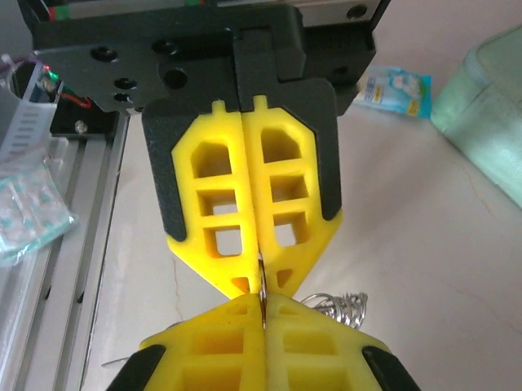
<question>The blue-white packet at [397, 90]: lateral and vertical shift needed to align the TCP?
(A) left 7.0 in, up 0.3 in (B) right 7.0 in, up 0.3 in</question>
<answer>B</answer>
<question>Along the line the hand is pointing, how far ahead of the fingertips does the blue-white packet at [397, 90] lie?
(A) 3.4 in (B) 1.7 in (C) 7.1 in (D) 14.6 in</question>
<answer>D</answer>
